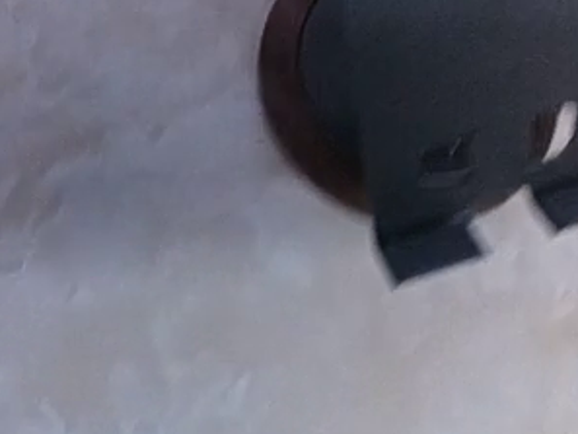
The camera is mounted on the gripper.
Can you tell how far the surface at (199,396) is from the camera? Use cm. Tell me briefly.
19.3 cm or so.
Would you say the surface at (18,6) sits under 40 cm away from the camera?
Yes.
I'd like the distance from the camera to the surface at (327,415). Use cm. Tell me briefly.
Maybe 19.4 cm.
